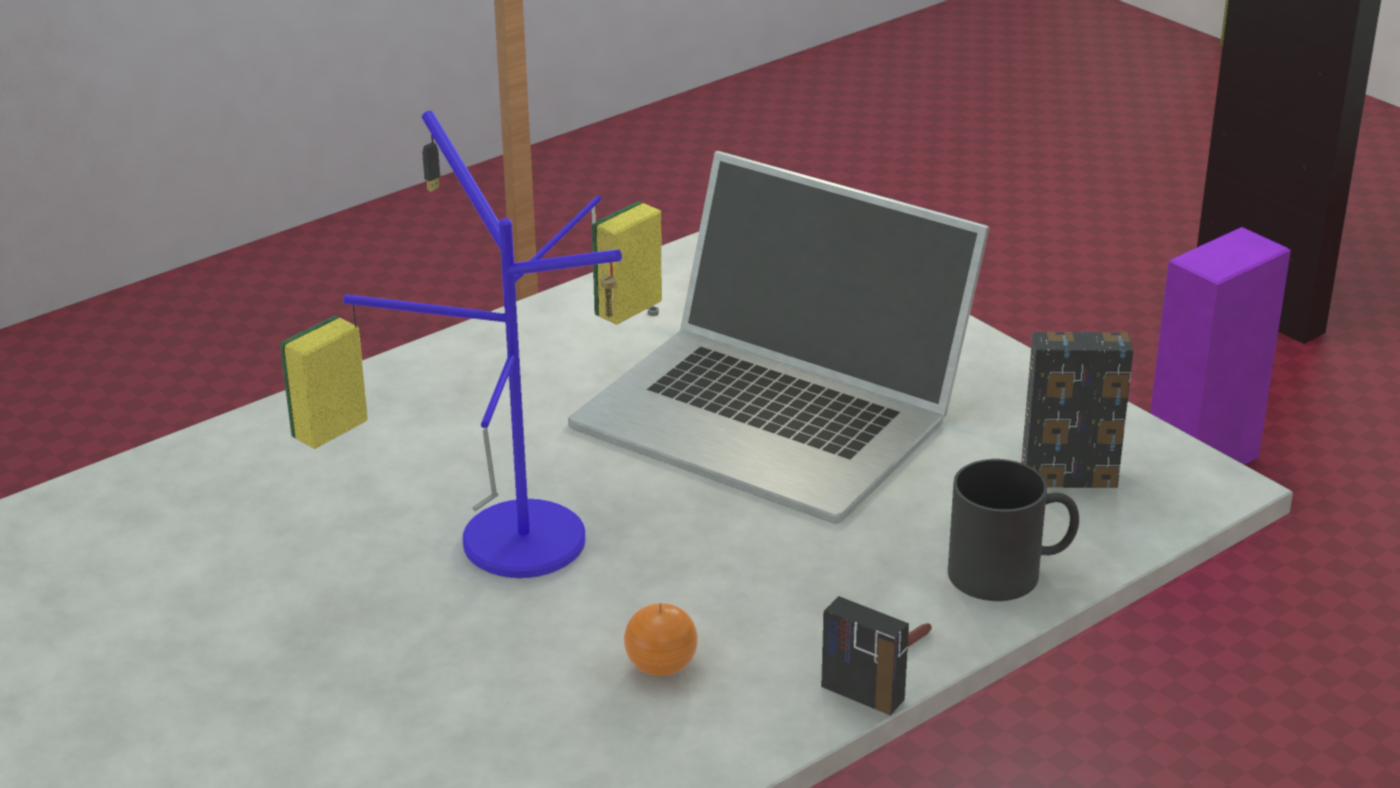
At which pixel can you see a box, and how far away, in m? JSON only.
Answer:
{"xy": [1077, 407], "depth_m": 2.284}

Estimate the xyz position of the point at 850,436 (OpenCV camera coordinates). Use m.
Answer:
(0.163, 0.046, 2.401)

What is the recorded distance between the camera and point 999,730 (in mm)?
3371

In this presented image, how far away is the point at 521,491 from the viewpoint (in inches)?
87.36

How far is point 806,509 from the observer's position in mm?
2296

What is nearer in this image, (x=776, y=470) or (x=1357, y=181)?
(x=776, y=470)

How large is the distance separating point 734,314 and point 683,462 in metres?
0.26

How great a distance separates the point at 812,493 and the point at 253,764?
25.82 inches

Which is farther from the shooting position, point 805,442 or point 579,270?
point 579,270

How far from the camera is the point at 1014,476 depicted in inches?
86.40

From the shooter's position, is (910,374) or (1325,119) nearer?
(910,374)

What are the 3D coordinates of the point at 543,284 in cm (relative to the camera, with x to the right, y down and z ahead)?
(-32.2, -22.6, 455.6)

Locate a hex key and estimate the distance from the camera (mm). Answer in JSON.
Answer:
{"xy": [490, 471], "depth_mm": 2056}

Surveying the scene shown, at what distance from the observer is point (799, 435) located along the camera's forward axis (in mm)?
2404

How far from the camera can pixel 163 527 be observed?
228.8 cm

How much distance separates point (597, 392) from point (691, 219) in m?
2.32

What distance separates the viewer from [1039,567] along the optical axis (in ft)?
7.18

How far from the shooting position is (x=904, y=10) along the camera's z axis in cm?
575.2

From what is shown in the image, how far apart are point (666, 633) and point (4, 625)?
0.65 meters
